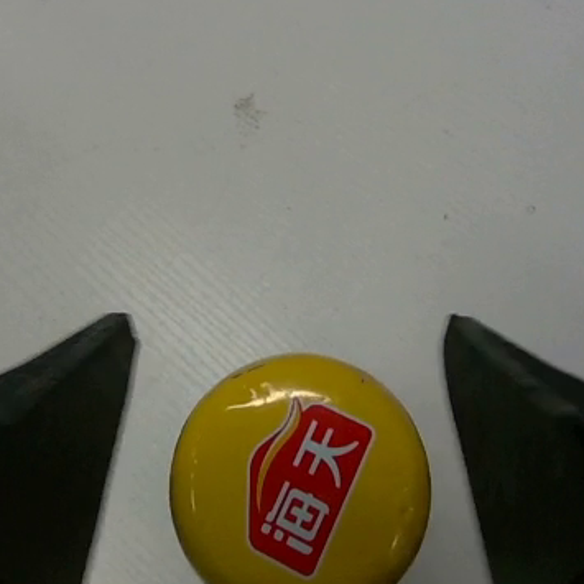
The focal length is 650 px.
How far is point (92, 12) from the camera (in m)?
0.34
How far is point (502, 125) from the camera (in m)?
0.31
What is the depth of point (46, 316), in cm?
28.1
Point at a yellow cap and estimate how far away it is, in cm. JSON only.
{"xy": [298, 486], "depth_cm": 7.9}
